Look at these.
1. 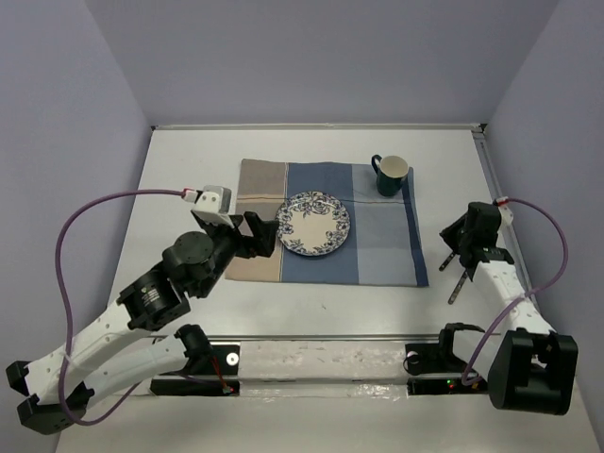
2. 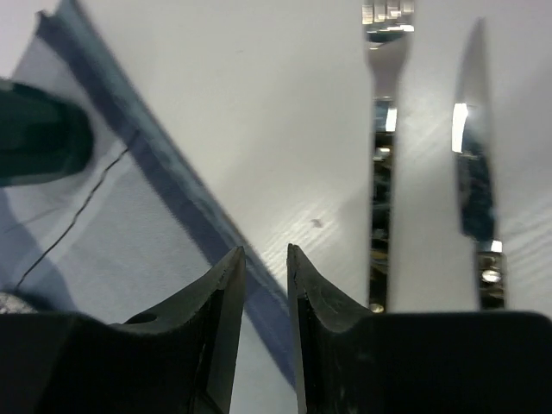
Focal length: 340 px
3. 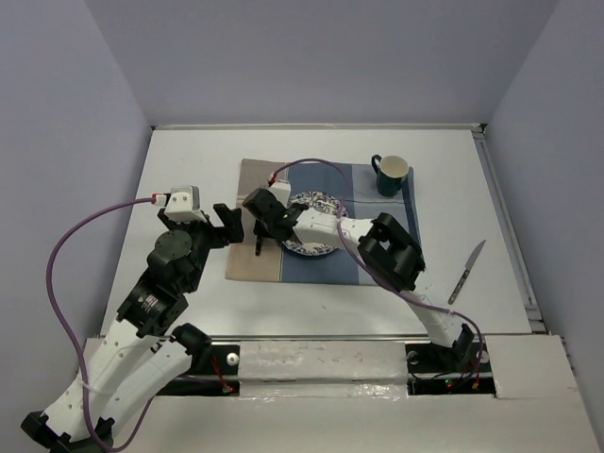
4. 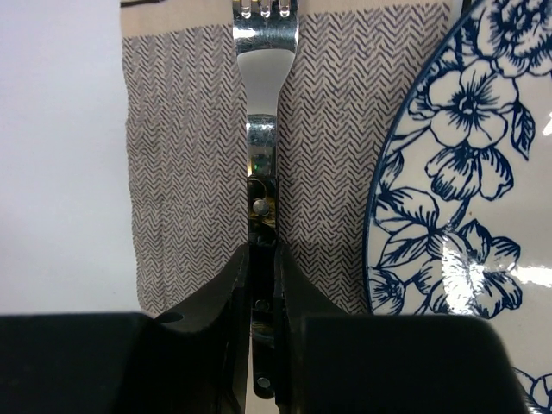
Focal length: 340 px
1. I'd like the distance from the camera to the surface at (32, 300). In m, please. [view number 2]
0.344
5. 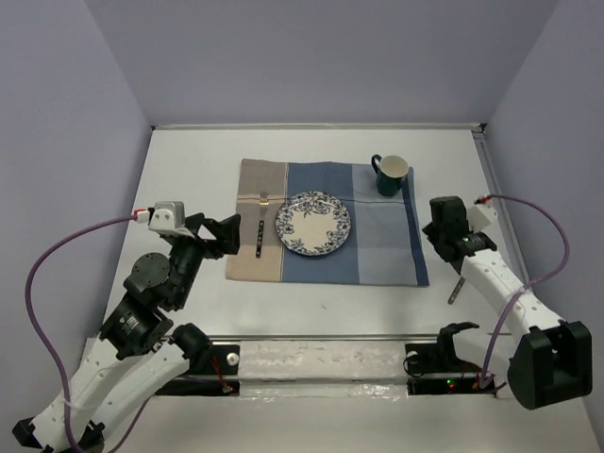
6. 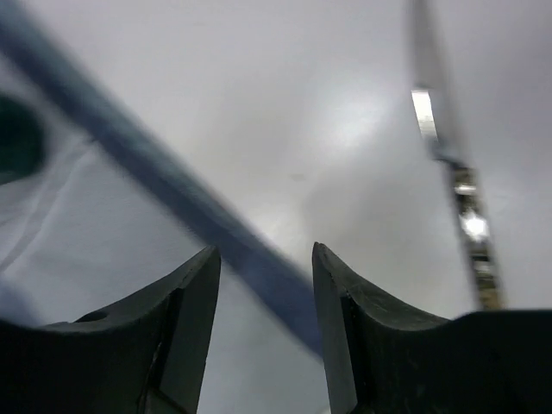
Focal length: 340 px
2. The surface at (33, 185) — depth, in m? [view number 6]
0.290
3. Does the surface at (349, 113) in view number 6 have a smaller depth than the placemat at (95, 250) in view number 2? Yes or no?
Yes.
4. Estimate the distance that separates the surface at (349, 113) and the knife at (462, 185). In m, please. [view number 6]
0.083
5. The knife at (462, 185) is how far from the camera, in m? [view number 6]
0.208
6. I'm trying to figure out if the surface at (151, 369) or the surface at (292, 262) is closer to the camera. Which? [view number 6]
surface at (151, 369)
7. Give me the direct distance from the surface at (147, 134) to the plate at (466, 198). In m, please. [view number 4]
0.145
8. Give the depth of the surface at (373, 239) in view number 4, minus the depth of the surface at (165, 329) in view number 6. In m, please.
0.042
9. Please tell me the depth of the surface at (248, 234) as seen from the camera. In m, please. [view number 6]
0.243
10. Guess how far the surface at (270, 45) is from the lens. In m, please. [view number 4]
0.126
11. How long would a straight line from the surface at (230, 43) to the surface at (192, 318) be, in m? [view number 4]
0.119
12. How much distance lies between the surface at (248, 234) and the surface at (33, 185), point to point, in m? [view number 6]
0.199
